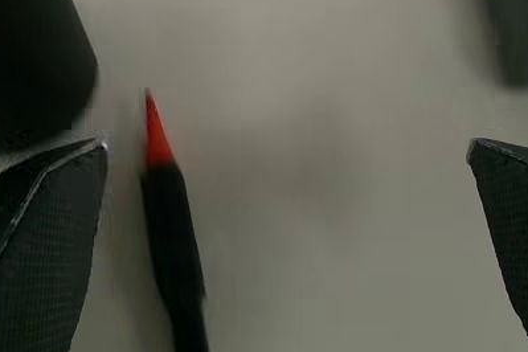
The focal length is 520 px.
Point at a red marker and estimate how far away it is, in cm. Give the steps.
Location: (177, 270)
Endpoints: (153, 264), (198, 255)
Size in pixels = sqrt((198 - 153)**2 + (264 - 255)**2) = 46 px
Real size ~ 1.4 cm
Distance from the camera = focal length * real size / size in pixels = 520 * 1.4 / 46 = 15.8 cm
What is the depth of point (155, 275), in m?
0.155
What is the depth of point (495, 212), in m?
0.093
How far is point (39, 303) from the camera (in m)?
0.069
